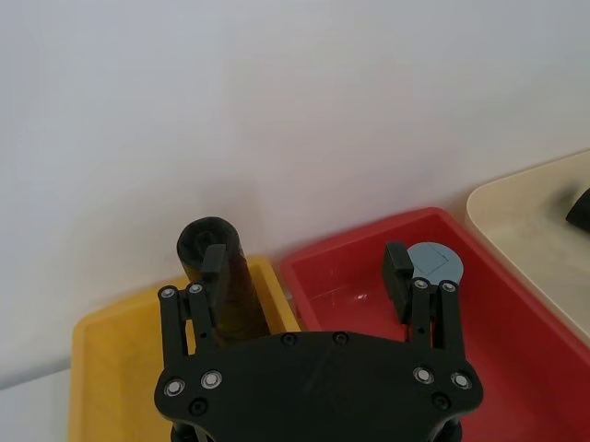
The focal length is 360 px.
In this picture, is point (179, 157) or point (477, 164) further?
point (477, 164)

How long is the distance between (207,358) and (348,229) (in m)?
0.287

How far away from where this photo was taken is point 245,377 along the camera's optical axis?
3.76 inches

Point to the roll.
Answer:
[230,299]

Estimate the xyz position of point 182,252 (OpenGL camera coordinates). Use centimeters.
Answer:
(-7.4, -2.0, -24.1)

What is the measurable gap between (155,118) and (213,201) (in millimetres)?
83

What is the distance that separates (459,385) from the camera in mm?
93

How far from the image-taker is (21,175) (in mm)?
236

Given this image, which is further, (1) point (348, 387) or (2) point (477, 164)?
(2) point (477, 164)

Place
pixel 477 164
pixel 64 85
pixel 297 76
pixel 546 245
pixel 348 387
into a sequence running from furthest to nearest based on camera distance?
pixel 546 245 > pixel 477 164 > pixel 297 76 > pixel 64 85 > pixel 348 387

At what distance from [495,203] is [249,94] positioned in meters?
0.311

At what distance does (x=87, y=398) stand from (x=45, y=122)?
0.678 feet

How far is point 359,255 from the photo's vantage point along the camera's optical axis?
1.235ft

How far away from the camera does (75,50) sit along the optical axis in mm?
198

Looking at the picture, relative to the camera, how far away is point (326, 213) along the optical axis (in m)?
0.345

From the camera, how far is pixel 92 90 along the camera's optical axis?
214 millimetres

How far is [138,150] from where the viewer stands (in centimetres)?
24.7

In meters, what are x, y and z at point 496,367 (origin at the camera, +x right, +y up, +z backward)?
(0.184, -0.133, -0.326)
